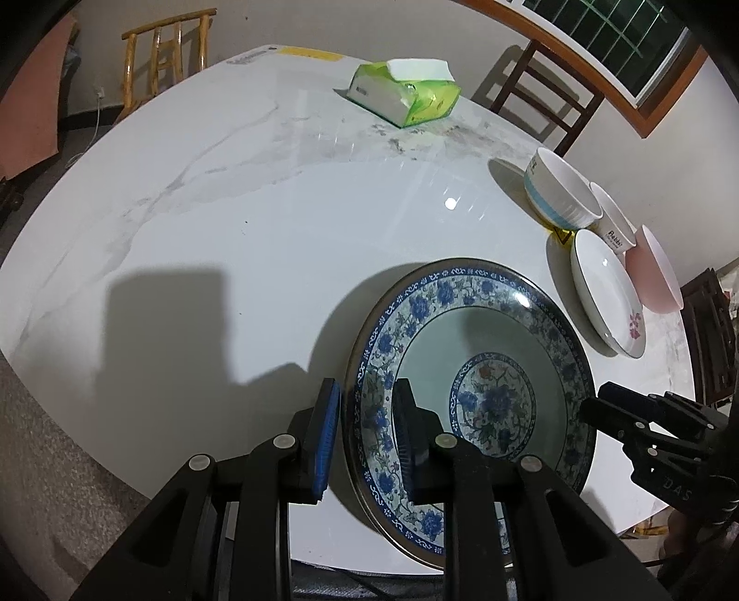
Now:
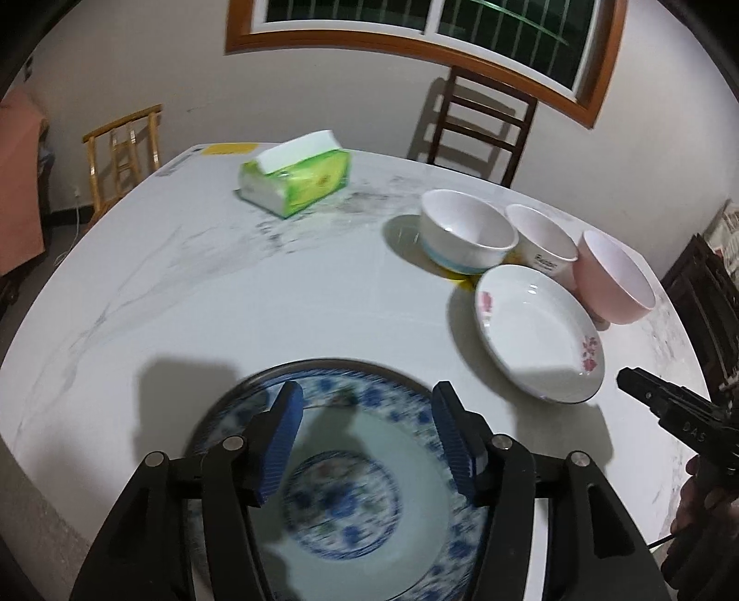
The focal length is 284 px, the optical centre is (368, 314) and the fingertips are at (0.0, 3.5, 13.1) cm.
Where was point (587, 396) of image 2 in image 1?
[636, 355]
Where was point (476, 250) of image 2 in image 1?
[578, 210]
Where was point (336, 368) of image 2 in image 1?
[495, 273]
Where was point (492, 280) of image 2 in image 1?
[580, 239]
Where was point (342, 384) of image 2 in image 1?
[500, 289]
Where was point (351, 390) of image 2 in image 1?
[503, 296]
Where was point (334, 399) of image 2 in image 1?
[490, 302]
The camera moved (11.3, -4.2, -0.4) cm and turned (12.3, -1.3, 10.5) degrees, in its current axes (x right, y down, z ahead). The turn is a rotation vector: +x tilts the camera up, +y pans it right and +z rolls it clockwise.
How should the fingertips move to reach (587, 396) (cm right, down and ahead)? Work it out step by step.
Match in image 1: (636, 355)
Lens distortion: too large to triangulate
Depth: about 20.0 cm
Right of the camera: about 20.6 cm
Down from the camera: about 7.6 cm
Offset = (right, down, depth) - fingertips = (20.6, 7.6, 20.0) - (0.0, 3.5, 13.1) = (20.6, 4.1, 6.9) cm
If I closed now, would that point be between the fingertips? no
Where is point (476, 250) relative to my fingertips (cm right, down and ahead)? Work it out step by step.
Match in image 1: (578, 210)
Lens distortion: too large to triangulate
Depth: about 25.5 cm
Right of the camera: about 10.5 cm
Down from the camera: about -6.2 cm
Offset = (right, down, depth) - fingertips = (10.5, -6.2, 25.5) - (0.0, 3.5, 13.1) = (10.5, -9.7, 12.4) cm
If I closed now, would that point be between the fingertips? no
